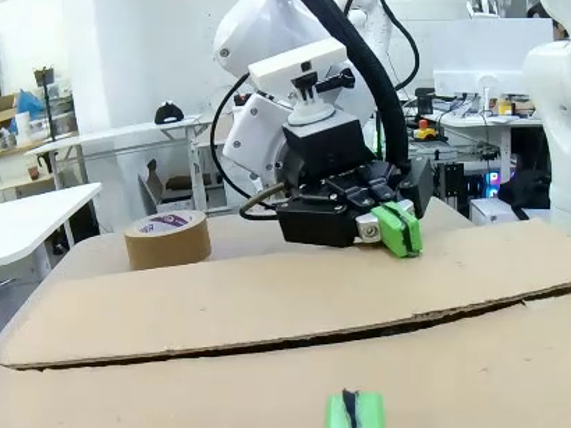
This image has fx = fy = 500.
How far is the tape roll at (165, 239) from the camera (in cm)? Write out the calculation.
Real size ~ 10.7 cm
Edge pixels: (125, 245), (208, 233)
Apparent size = sqrt((208 - 125)**2 + (245 - 233)**2) = 84 px
Depth = focal length * real size / apparent size = 500 * 10.7 / 84 = 63.7 cm
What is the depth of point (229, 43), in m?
0.455
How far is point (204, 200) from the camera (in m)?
4.044
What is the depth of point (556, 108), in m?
0.639
